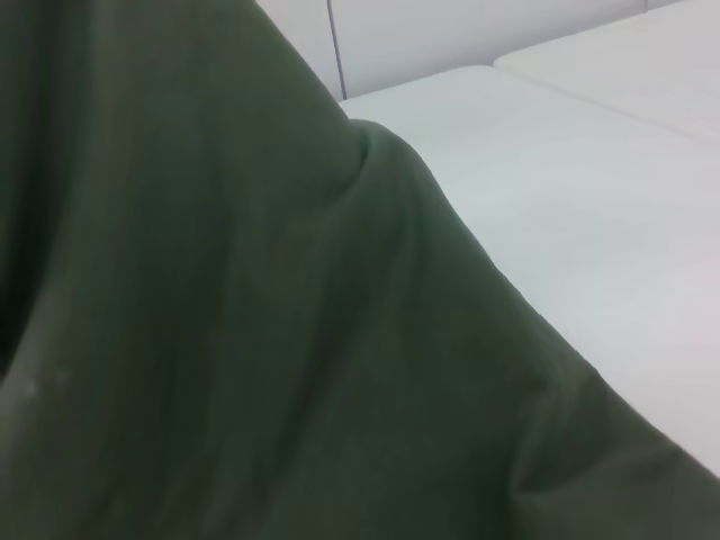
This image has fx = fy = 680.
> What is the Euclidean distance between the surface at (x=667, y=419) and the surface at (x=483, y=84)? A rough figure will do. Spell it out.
Twenty-one inches.
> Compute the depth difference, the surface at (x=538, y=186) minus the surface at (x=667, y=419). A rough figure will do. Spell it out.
Nine inches.
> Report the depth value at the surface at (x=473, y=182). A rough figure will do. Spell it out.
Twenty-one inches.
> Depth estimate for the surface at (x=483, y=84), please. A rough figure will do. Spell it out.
Twenty-nine inches.
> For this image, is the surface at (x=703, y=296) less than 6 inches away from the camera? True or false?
False.
